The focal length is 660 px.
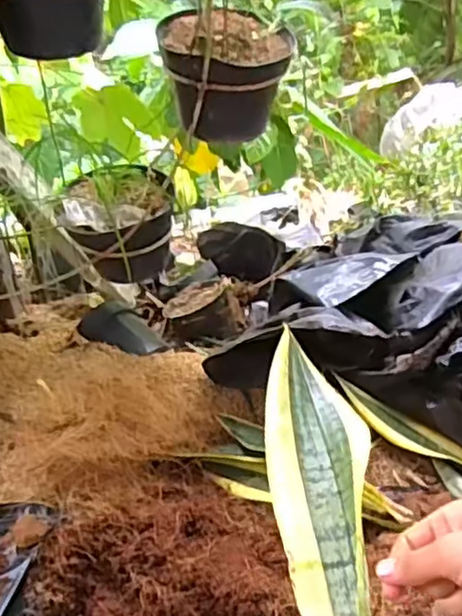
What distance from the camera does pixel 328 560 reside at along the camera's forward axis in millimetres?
410

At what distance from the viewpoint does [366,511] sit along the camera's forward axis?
863mm

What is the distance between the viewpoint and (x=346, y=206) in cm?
174.8

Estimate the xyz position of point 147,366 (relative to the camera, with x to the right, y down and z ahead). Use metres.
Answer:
(-0.134, 0.096, 1.065)

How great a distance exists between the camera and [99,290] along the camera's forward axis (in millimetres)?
1270

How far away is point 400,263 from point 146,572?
638 millimetres

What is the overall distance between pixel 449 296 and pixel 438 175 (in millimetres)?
432

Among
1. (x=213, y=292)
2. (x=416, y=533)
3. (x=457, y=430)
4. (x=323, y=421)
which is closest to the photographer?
(x=416, y=533)

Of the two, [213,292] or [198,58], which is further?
[213,292]

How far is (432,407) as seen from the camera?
101.0 cm

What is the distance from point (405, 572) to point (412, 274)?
0.850 m

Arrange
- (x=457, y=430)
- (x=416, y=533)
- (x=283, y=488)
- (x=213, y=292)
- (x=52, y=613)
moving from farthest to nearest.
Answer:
(x=213, y=292), (x=457, y=430), (x=52, y=613), (x=283, y=488), (x=416, y=533)

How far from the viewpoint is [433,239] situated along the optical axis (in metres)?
1.182

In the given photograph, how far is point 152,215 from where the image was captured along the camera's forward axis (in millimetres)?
1009

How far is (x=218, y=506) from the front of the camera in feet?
2.854

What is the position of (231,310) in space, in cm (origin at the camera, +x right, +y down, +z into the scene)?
(0.3, 0.8, 125.9)

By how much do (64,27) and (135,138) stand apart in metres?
0.503

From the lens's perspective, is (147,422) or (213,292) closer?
(147,422)

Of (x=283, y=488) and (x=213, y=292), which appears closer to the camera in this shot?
(x=283, y=488)

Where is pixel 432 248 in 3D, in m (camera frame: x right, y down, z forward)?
(0.363, -0.104, 1.173)

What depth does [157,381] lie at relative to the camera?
1054mm

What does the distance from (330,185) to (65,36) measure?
0.981 m

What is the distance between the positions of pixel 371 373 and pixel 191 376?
291mm
